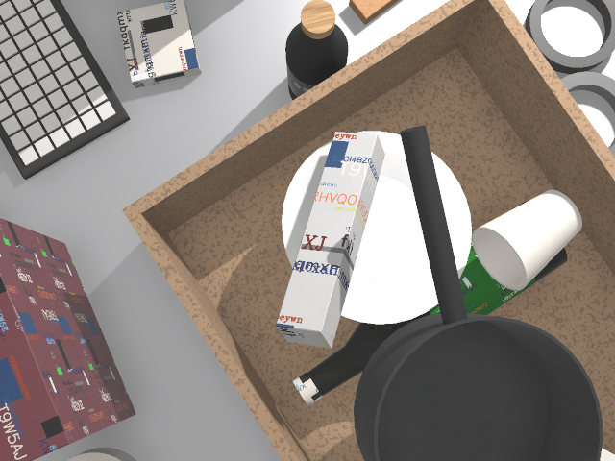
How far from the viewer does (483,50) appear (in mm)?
989

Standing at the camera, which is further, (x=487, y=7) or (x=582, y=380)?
(x=487, y=7)

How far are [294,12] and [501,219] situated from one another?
34.3cm

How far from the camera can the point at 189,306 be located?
86.6 cm

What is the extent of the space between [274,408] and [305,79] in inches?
12.65

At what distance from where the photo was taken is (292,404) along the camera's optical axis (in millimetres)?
1021

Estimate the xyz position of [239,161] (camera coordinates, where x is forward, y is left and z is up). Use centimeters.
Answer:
(92.7, 6.5, 6.6)

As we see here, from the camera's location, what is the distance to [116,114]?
1.04 metres

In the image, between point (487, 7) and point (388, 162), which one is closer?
point (487, 7)

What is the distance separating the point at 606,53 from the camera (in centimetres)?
104.1

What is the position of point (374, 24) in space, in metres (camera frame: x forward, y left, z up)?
(1.069, -0.074, 0.227)

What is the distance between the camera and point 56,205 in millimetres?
1047

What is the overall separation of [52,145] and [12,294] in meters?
0.32

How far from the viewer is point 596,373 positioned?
102.4cm

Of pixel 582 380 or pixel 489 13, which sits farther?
pixel 489 13

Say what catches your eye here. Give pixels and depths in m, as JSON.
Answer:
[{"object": "box", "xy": [159, 43], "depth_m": 1.039}]

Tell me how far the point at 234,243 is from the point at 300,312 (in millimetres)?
216

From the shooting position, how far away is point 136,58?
40.83 inches
